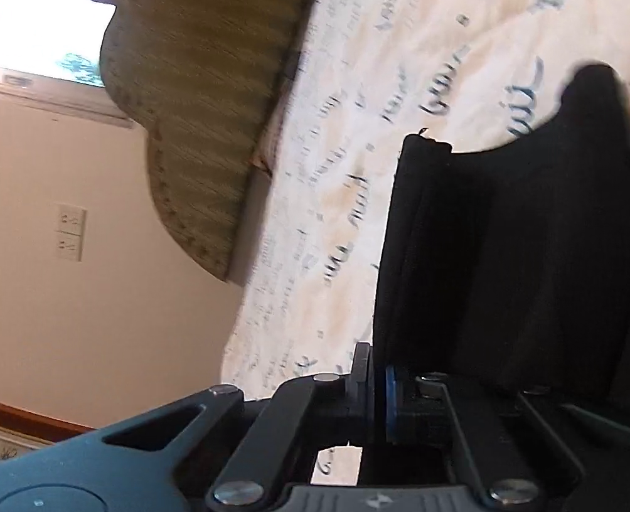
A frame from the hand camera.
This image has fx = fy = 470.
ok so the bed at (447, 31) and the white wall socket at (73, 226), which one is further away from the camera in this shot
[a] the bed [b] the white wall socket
b

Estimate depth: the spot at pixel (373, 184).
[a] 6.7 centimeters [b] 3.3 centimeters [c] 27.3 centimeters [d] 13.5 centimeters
c

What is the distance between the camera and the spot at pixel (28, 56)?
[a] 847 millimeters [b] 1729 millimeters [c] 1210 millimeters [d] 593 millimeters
c

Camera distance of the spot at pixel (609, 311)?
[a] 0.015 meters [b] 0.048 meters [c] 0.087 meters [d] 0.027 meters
c

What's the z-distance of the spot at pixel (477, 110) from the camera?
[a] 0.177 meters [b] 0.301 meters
a

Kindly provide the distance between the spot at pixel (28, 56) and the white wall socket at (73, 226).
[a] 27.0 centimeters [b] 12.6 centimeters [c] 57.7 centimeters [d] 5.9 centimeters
c

